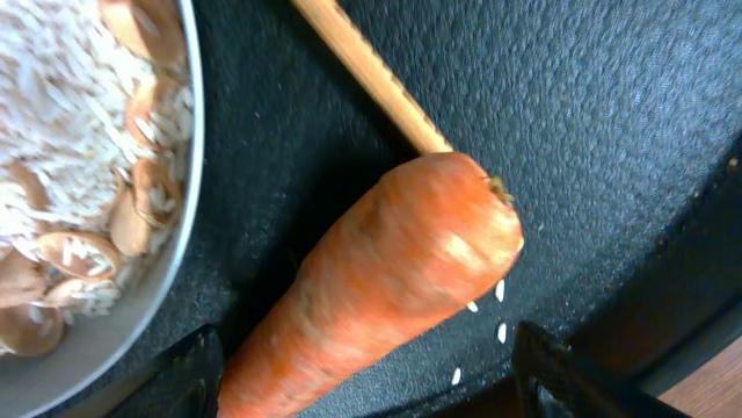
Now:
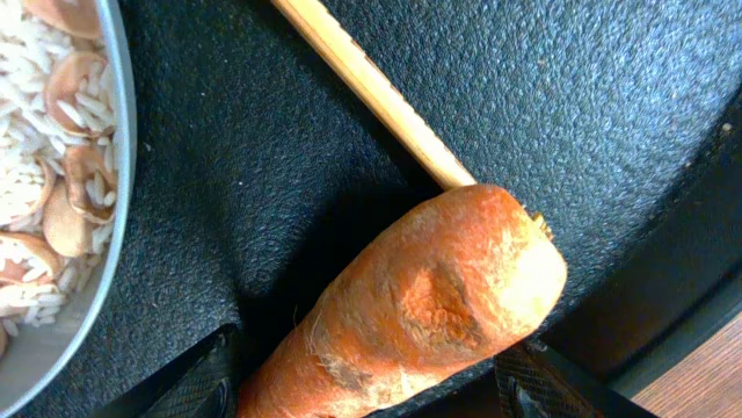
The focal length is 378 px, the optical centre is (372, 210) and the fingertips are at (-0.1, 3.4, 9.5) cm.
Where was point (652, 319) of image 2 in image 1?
[663, 336]
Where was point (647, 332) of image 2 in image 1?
[659, 347]
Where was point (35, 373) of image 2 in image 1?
[90, 363]
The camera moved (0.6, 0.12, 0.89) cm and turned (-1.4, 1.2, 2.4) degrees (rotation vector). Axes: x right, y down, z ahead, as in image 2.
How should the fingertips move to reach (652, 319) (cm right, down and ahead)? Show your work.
Match in image 1: (663, 336)
Lens distortion: small
Without the rotation = (663, 336) rotated by (1.4, -1.2, -2.4) degrees = (653, 312)
Disparity in y = 312 - 319 = -7 px, too small to triangulate
Estimated depth: about 10.1 cm
Right of the camera = (x - centre x) * depth / focal length = (652 - 372) * 10.1 / 378 = 7.5 cm
Down from the camera = (y - centre y) * depth / focal length = (319 - 210) * 10.1 / 378 = 2.9 cm
From the fingertips = (right, down, depth) - fingertips = (7.5, 2.9, 10.1) - (-0.1, 3.4, 9.5) = (7.6, -0.5, 0.6) cm
Would closing now pinch that exact spot? no
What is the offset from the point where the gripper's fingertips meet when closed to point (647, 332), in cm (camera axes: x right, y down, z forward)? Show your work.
Match in image 1: (659, 347)
Lens distortion: small
Without the rotation = (659, 347) rotated by (1.4, -1.2, -2.4) degrees = (650, 323)
Disparity in y = 323 - 332 = -9 px, too small to triangulate
Estimated depth: about 10.1 cm
Right of the camera: about 7.5 cm
Down from the camera: about 3.3 cm
From the fingertips = (right, down, depth) - fingertips = (7.5, 3.3, 10.1) - (-0.1, 3.4, 9.5) = (7.6, -0.1, 0.6) cm
Would closing now pinch that exact spot? no
